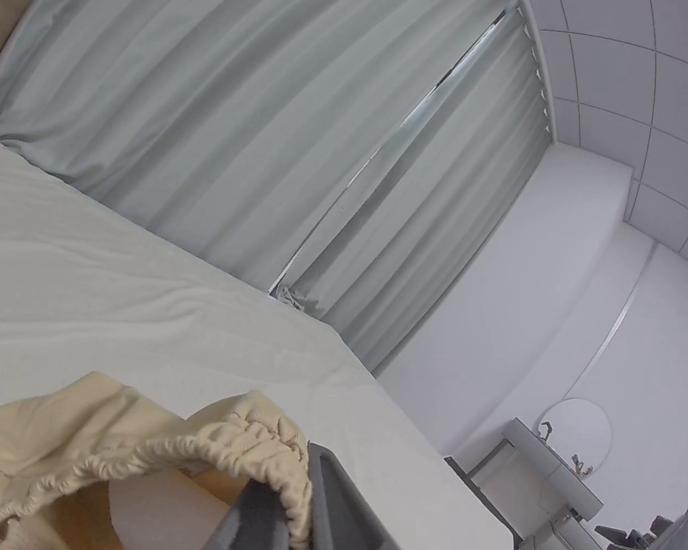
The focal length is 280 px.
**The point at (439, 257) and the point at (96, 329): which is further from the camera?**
The point at (439, 257) is deeper.

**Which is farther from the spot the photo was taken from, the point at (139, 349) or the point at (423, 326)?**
That would be the point at (423, 326).

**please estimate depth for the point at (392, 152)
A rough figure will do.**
I'd estimate 5ft.

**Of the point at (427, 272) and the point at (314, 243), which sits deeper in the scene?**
The farther one is the point at (427, 272).

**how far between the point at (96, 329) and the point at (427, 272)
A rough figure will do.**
The distance is about 6ft.

